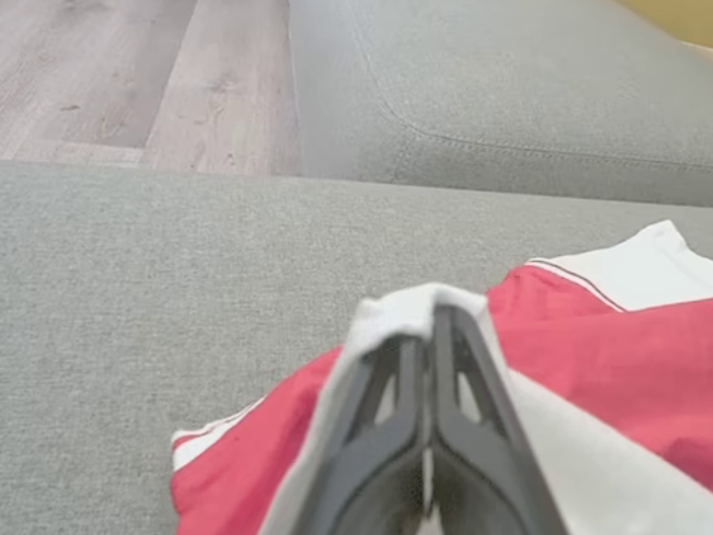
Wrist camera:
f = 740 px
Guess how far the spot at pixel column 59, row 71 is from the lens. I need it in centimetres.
151.5 centimetres
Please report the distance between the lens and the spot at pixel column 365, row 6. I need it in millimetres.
949 millimetres
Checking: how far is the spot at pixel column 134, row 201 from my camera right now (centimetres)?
40.0 centimetres
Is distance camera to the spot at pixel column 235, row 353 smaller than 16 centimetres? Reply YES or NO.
NO
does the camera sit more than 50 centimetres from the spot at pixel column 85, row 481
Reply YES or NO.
NO
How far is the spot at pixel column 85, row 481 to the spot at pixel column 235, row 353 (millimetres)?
75 millimetres
